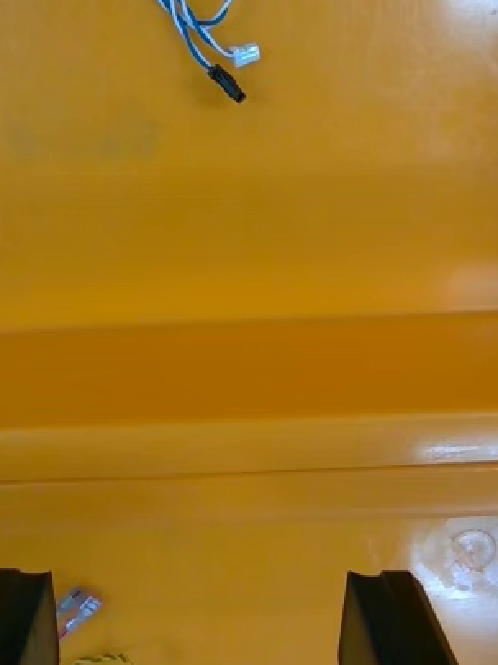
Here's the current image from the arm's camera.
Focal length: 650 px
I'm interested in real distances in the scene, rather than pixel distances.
Euclidean pixel [17, 323]–pixel [36, 22] ... 10cm.
pixel [36, 22]/pixel [17, 323] closer to camera ... Pixel [36, 22].
camera distance difference pixel [67, 646] vs pixel [146, 122] ... 7cm.
